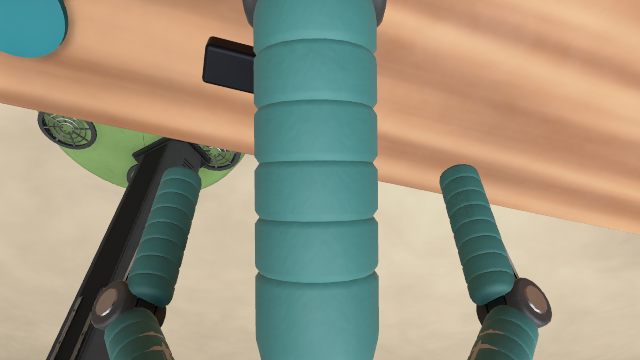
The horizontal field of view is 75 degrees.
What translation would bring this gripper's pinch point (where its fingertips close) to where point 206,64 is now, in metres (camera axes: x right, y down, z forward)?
(-0.046, -0.026, 0.038)

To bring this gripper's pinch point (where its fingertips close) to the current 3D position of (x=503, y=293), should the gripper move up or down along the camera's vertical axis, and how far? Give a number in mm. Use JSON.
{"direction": "down", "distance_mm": 53}

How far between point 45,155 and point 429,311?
1.83m

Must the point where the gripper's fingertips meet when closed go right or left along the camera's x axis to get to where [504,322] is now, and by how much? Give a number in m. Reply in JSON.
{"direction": "right", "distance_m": 0.049}

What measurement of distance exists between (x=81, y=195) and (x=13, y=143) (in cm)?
27.8

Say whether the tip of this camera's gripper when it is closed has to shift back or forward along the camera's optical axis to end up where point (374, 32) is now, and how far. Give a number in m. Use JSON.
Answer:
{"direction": "back", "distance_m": 0.086}

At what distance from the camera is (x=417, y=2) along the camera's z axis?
0.26 m

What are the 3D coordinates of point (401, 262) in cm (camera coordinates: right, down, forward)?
(36.3, 36.8, 186.4)

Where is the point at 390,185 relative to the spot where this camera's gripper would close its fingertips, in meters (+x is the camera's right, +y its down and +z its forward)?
(0.260, 0.041, 1.408)

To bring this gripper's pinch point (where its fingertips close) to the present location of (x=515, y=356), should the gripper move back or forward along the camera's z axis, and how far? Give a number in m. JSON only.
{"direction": "back", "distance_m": 0.029}

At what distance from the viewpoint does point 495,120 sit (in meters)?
0.32

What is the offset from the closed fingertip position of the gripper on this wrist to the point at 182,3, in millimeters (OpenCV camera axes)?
(-83, -86, 122)

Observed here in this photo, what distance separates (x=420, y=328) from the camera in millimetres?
2277

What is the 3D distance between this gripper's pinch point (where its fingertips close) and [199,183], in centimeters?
5.2

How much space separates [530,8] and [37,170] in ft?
5.42

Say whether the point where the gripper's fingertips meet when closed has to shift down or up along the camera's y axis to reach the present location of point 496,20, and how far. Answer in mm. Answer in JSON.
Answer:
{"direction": "up", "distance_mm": 79}

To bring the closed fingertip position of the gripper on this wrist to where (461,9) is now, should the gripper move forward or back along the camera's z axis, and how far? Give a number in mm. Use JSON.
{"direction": "forward", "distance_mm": 127}

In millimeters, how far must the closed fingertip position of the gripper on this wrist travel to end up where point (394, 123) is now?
194

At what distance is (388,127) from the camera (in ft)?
1.04

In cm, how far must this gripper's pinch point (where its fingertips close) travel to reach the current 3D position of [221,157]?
102.6
